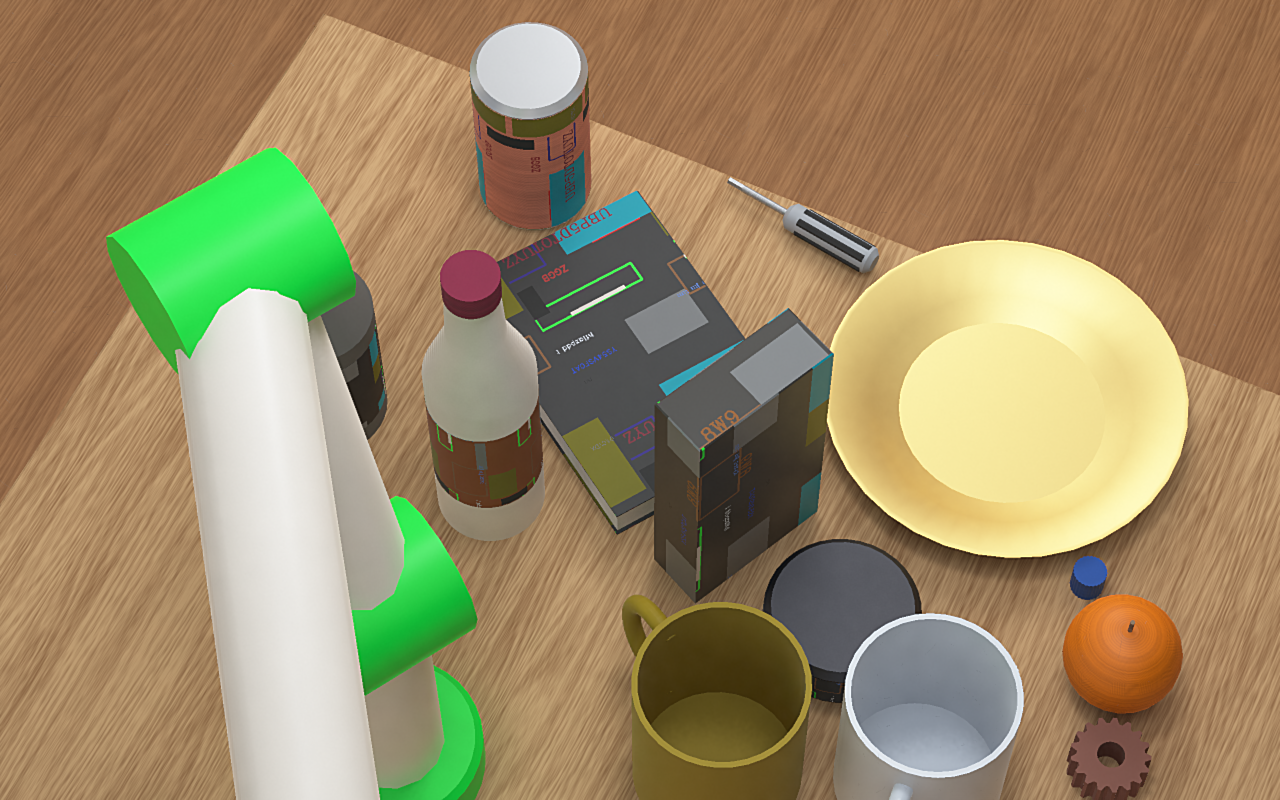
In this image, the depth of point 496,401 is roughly 1.6 metres.
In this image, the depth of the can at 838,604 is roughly 1.6 metres.
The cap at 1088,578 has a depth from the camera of 1.7 metres.
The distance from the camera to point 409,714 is 1.5 metres.
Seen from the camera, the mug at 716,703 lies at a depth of 1.6 metres.
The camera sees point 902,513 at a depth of 1.7 metres.
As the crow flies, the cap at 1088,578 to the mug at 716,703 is 0.2 metres.
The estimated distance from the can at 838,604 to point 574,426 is 0.2 metres.
